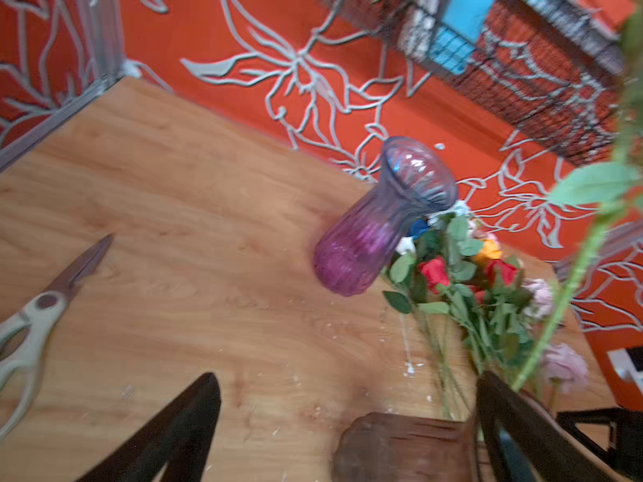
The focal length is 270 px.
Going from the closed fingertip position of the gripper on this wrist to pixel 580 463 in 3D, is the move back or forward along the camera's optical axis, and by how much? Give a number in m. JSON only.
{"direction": "back", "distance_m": 0.043}

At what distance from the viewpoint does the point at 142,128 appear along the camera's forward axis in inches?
17.90

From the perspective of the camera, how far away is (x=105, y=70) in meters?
0.508

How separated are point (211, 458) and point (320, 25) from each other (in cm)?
55.5

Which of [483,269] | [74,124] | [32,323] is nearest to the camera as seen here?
[32,323]

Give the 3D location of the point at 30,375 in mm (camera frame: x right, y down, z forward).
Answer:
(-250, 109, 264)

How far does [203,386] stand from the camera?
0.094 m

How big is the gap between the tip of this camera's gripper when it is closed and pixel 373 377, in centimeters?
31.8

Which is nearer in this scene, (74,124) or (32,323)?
(32,323)

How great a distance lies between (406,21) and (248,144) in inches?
13.23

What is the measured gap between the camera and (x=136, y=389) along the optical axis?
28.9cm

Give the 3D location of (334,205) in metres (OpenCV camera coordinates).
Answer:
(0.029, -0.067, 0.531)

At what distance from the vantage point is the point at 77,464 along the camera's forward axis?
0.252 meters

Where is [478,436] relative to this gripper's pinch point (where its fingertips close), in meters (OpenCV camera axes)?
(0.084, 0.059, 0.058)

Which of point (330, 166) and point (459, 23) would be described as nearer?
point (459, 23)

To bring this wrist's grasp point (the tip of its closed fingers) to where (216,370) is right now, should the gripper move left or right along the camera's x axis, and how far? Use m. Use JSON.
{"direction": "left", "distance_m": 0.124}

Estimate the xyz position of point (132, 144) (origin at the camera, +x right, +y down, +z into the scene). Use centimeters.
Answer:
(-28.2, -13.7, 43.2)

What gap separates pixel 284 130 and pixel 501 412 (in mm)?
580

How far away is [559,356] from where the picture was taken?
415 mm

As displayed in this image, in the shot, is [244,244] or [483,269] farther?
[483,269]

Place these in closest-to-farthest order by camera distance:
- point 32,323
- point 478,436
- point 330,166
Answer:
point 478,436, point 32,323, point 330,166

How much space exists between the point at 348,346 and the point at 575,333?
0.628 meters

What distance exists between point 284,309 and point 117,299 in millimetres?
186

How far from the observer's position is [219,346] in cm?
33.3

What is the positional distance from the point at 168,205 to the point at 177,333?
0.567 ft

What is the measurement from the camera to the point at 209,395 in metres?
0.097

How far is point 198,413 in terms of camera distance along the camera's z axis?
9.1 centimetres
